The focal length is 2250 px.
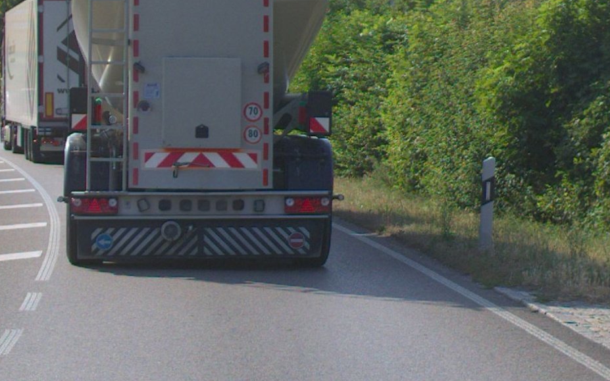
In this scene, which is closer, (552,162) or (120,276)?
(120,276)

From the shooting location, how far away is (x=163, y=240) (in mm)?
20689

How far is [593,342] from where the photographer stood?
15193mm

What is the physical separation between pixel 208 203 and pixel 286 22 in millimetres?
1830

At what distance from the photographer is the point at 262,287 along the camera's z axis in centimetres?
1881

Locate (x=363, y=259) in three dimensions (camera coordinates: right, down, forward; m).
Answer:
(0.59, 0.70, 22.96)

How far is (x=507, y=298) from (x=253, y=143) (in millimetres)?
3239

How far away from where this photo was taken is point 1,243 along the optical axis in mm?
24638

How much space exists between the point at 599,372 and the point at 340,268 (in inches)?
317

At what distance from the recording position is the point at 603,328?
16.2m

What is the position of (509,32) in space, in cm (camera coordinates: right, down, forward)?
(293, -225, 3216)

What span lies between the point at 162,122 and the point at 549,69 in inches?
411

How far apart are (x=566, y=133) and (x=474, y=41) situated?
16.0 feet

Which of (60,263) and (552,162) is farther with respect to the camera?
(552,162)

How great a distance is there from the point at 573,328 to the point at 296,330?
2054 millimetres

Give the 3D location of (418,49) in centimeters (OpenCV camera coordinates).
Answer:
(219, -268, 4325)

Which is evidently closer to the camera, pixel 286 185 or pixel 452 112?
pixel 286 185

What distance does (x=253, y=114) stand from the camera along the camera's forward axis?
20.7m

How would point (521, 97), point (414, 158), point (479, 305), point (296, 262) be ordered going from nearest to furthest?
point (479, 305)
point (296, 262)
point (521, 97)
point (414, 158)

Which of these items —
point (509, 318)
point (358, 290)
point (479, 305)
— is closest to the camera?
point (509, 318)

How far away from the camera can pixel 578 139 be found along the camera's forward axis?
96.6 ft

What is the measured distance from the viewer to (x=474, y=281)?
20.5 meters

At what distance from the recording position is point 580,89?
29382 mm
